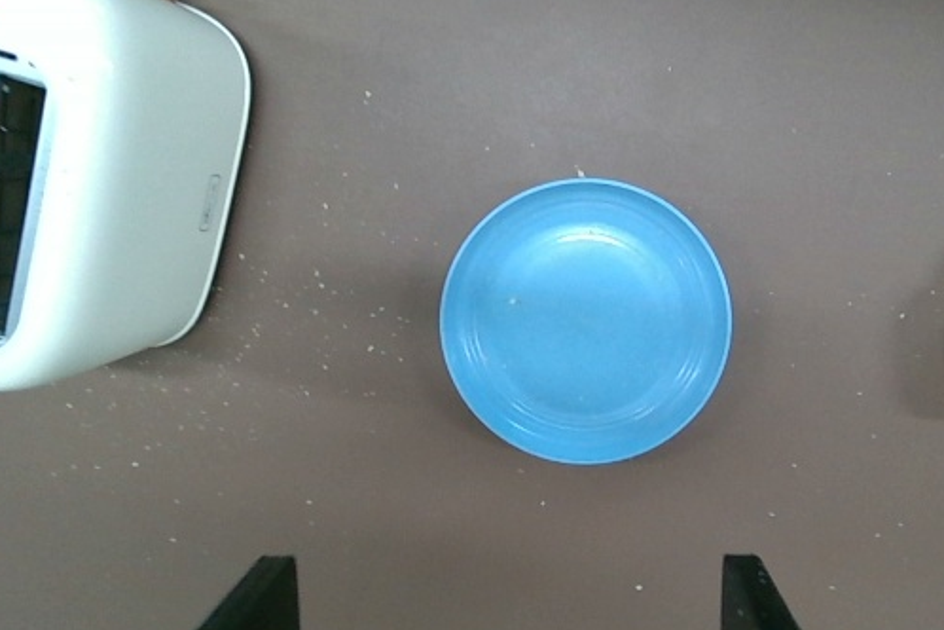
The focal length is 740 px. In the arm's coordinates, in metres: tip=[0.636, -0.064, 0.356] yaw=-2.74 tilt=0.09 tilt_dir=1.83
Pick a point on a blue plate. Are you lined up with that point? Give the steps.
Blue plate: at (586, 310)
Where the gripper would land: (549, 294)
Gap right in the image ≈ 0.025 m
Gap up in the image ≈ -0.012 m
Image right, in the arm's axes = (cos(yaw), sin(yaw)) = (cos(-2.74), sin(-2.74)) = (-0.920, -0.391)
Image up, in the arm's axes = (-sin(yaw), cos(yaw)) = (0.391, -0.920)
Move = gap right × image right + gap up × image up = 0.025 × (-0.920, -0.391) + (-0.012) × (0.391, -0.920) = (-0.028, 0.001) m
Goal = tip + move = (0.636, -0.064) + (-0.028, 0.001) = (0.608, -0.063) m
Length of the move = √((-0.028)² + 0.001²) = 0.028 m
Lined up (within 0.02 m)? 0.028 ≥ 0.02, so no
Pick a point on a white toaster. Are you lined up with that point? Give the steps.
White toaster: at (99, 95)
Where the gripper would land: (549, 294)
Gap right in the image ≈ -0.208 m
Gap up in the image ≈ 0.126 m
Image right, in the arm's axes = (cos(yaw), sin(yaw)) = (cos(-2.74), sin(-2.74)) = (-0.920, -0.391)
Image up, in the arm's axes = (-sin(yaw), cos(yaw)) = (0.391, -0.920)
Move = gap right × image right + gap up × image up = -0.208 × (-0.920, -0.391) + 0.126 × (0.391, -0.920) = (0.241, -0.035) m
Goal = tip + move = (0.636, -0.064) + (0.241, -0.035) = (0.877, -0.099) m
Length of the move = √(0.241² + (-0.035)²) = 0.244 m
Lined up (within 0.02 m)? 0.244 ≥ 0.02, so no
